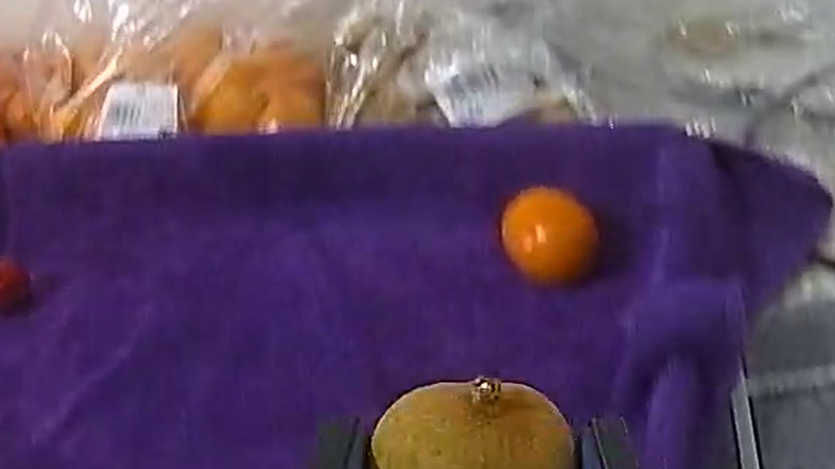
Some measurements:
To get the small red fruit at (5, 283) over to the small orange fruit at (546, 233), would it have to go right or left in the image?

Right

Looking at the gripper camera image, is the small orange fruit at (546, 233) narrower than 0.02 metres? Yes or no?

No

